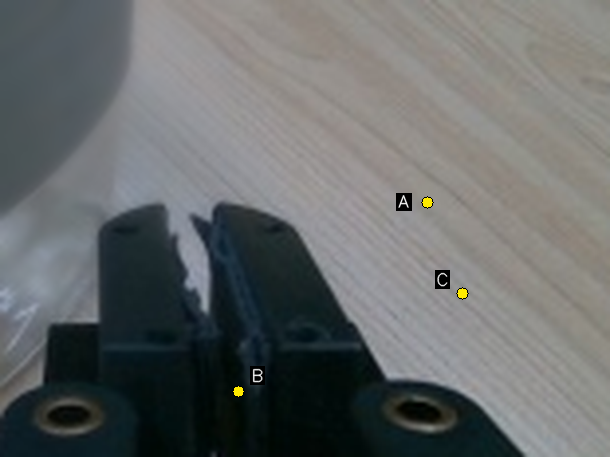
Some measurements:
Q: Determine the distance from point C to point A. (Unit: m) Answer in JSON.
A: {"result_m": 0.028}
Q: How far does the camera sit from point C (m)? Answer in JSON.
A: {"result_m": 0.230}
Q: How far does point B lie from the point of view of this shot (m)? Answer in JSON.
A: {"result_m": 0.082}
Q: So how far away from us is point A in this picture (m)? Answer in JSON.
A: {"result_m": 0.244}
